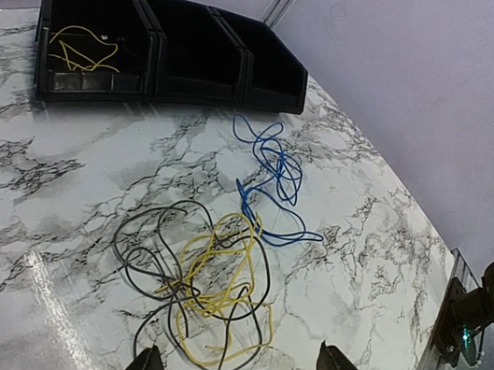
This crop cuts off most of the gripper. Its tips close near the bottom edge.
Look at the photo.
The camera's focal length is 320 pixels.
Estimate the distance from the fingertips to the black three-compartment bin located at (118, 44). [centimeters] about 41.0 centimetres
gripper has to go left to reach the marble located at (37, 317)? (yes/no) yes
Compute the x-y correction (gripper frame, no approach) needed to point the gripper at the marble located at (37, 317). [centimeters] 13.5 centimetres left, 5.6 centimetres down
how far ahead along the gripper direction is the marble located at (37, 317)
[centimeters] about 6.1 centimetres
